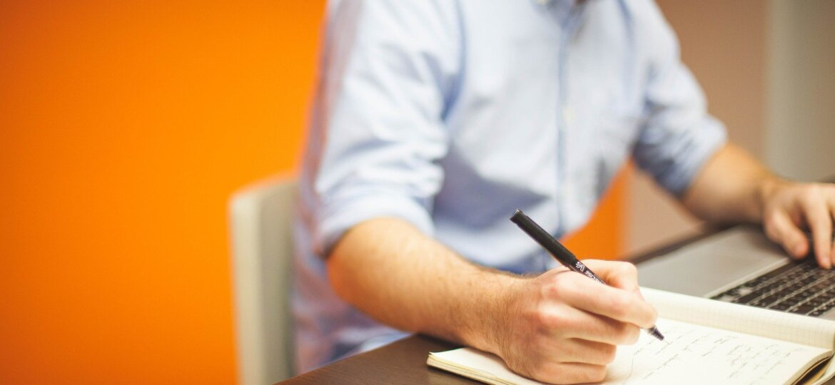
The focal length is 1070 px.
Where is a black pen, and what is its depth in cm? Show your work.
Pixel: (562, 252)
Opposite edges: (514, 212), (662, 337)
Size in pixels = √((662 − 514)² + (337 − 212)²) = 194 px
Actual size ≈ 13.5 cm
Distance from the camera = focal length × actual size ÷ size in pixels = 1070 × 13.5 ÷ 194 = 74.5 cm
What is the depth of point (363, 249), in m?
0.952
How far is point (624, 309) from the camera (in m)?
0.705
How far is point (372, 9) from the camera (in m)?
1.070
